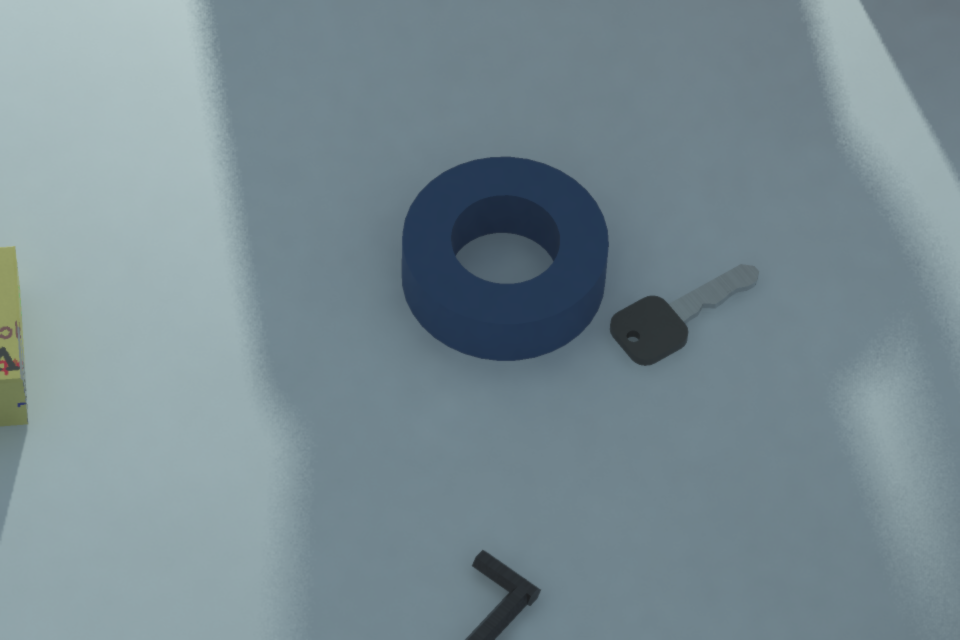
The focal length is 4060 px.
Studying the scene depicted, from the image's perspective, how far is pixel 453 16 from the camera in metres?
1.260

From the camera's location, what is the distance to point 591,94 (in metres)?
1.244

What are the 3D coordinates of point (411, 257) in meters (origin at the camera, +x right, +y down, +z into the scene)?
(-0.020, -0.018, 1.184)

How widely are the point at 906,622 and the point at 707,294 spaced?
0.121 metres

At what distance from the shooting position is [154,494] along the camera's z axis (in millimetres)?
1157

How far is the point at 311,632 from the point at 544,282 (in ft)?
0.417

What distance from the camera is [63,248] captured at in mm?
1205

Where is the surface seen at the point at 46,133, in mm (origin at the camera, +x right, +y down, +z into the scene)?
(-131, -56, 1230)

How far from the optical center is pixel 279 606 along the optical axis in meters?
1.138

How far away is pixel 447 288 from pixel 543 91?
0.095 m

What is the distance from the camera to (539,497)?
3.808ft

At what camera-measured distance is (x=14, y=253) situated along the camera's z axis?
3.856ft

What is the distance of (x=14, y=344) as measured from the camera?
1.157 meters

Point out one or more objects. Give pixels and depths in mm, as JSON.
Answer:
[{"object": "key", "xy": [671, 319], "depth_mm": 1193}]

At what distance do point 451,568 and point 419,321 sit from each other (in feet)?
0.277
